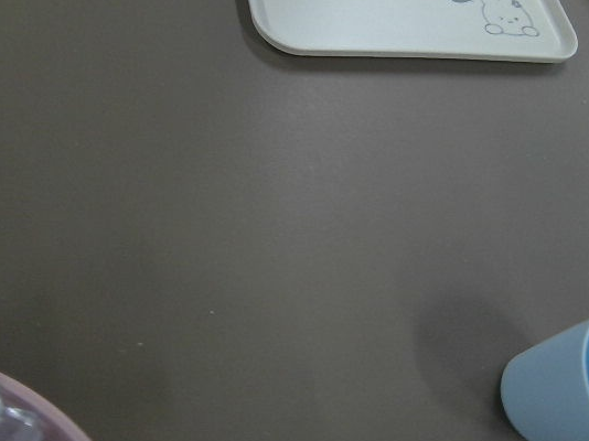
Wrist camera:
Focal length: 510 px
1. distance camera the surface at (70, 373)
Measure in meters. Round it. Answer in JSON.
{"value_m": 0.26}
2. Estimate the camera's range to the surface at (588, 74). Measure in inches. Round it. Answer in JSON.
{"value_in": 19}
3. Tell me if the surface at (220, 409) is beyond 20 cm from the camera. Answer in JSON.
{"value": true}
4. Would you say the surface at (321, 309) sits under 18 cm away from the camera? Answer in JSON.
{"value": false}
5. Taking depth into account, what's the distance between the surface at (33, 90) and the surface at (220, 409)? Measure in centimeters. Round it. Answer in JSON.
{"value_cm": 22}
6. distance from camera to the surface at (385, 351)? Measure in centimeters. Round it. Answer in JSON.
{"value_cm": 31}
